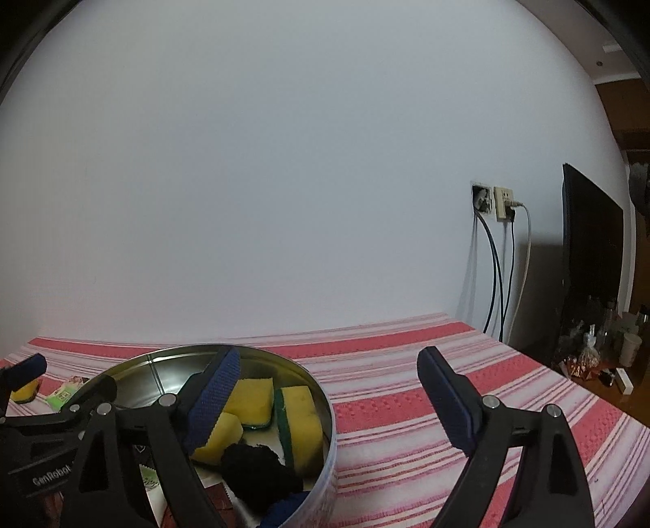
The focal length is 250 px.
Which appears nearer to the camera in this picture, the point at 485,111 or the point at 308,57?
the point at 308,57

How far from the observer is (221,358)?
101mm

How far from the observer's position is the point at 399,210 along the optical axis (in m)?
0.492

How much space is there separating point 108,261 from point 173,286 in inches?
6.55

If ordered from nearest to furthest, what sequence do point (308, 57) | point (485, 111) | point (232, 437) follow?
point (232, 437)
point (308, 57)
point (485, 111)

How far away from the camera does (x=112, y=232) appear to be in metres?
0.368

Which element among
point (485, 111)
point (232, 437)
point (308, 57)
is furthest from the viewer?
point (485, 111)

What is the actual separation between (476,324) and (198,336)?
27.29 inches

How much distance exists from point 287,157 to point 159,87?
327mm

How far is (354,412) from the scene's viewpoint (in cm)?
25.5

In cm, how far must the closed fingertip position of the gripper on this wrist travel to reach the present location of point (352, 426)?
16.4

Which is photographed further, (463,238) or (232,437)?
(463,238)

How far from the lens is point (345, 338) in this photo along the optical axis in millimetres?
467

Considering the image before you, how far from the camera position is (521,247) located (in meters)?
0.577

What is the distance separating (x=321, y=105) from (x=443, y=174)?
30.1cm

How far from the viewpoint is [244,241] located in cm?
45.1

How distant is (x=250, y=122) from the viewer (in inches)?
15.56

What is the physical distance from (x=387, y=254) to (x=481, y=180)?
32.6cm

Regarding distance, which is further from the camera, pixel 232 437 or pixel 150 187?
pixel 150 187

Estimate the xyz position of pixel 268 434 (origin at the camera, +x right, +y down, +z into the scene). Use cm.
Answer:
(-5.6, 16.2, 21.1)

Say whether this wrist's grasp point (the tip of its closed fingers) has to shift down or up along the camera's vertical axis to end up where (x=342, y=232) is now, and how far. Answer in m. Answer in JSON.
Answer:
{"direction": "up", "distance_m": 0.115}

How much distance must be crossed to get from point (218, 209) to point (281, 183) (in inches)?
4.94

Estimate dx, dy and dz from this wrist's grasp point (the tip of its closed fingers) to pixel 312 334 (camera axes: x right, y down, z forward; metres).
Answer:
(-0.027, 0.086, 0.365)

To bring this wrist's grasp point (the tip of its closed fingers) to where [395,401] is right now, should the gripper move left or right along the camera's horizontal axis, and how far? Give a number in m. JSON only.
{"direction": "right", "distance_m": 0.084}

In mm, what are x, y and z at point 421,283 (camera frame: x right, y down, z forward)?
(214, 22, 536)

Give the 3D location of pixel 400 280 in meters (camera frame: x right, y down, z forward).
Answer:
(0.162, 0.015, 0.527)

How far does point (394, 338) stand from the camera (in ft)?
1.472
